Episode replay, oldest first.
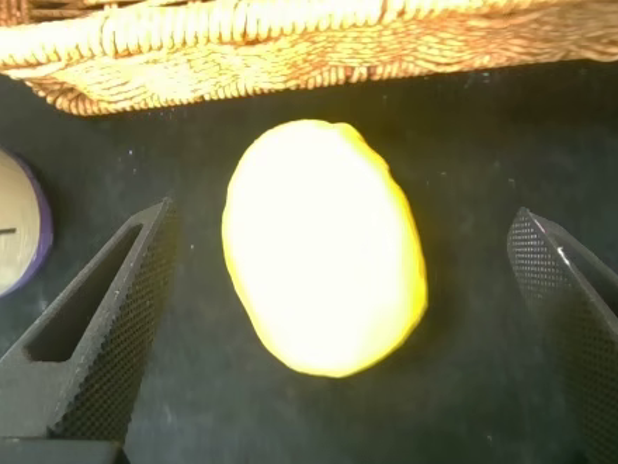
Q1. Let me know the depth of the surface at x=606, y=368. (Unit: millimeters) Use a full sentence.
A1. The distance from the camera to the surface at x=606, y=368 is 85 mm.

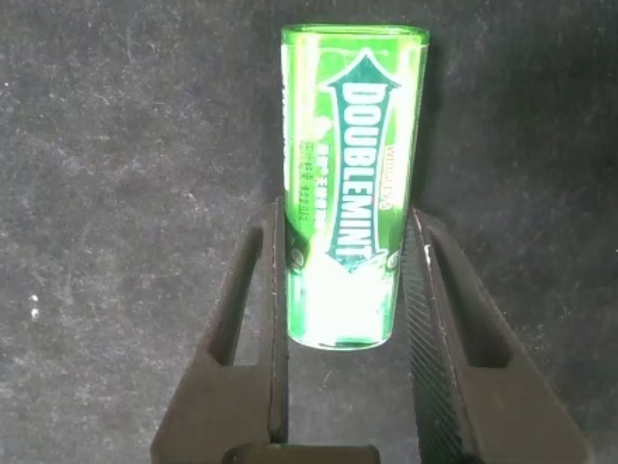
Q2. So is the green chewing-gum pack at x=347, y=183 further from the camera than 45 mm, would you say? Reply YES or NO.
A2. YES

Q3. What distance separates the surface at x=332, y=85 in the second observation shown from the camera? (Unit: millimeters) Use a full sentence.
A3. The picture puts the surface at x=332, y=85 in the second observation shown at a depth of 93 mm.

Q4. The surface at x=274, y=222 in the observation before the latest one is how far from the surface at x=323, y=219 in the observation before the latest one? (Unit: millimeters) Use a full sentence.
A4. Going straight from the surface at x=323, y=219 in the observation before the latest one to the surface at x=274, y=222 in the observation before the latest one covers 14 mm.

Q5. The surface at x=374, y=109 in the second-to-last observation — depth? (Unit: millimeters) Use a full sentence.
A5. The surface at x=374, y=109 in the second-to-last observation lies at roughly 169 mm from the camera.

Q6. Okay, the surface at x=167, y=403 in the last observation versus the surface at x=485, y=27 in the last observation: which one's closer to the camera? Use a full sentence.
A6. In the depth comparison of the surface at x=167, y=403 in the last observation and the surface at x=485, y=27 in the last observation, the closer one is the surface at x=485, y=27 in the last observation.

